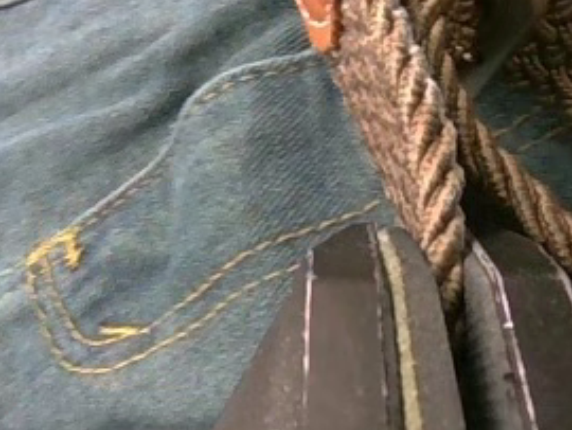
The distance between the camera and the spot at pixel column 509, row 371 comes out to 64 millimeters.
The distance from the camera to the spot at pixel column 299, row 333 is 69 millimeters.
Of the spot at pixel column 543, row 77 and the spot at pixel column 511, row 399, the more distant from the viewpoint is the spot at pixel column 543, row 77.
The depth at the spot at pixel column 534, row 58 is 112 millimeters.
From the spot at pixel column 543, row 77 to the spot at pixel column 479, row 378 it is 58 millimeters.
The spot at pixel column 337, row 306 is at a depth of 71 millimeters.
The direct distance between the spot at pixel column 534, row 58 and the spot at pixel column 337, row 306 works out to 59 millimeters.
